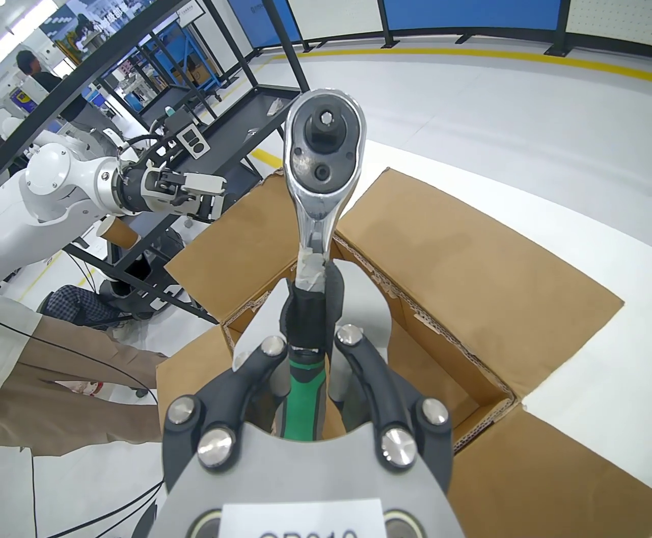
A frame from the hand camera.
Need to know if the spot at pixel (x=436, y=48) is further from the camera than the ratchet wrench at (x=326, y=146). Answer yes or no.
yes
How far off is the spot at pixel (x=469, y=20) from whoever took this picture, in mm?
1634 mm
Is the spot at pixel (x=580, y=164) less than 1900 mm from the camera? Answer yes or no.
yes
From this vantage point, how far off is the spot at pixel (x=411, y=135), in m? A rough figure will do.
1.53 m
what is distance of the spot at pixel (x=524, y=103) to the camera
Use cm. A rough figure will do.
133 cm
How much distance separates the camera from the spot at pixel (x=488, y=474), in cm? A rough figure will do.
18 cm
